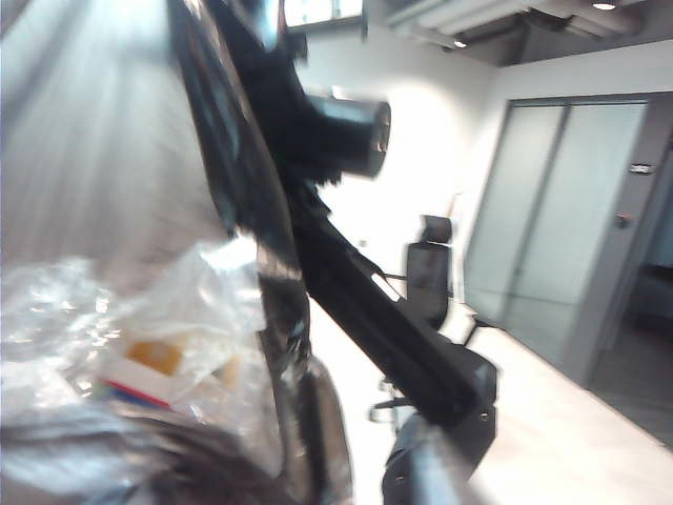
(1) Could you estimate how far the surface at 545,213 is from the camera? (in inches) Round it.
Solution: 170 in
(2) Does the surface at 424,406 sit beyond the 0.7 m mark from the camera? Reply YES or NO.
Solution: NO
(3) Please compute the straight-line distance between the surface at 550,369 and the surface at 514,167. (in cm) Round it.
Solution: 201 cm
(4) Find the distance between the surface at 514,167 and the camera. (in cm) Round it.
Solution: 480 cm
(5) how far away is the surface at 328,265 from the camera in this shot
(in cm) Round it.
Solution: 37 cm
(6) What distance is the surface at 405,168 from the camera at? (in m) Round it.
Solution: 5.39 m
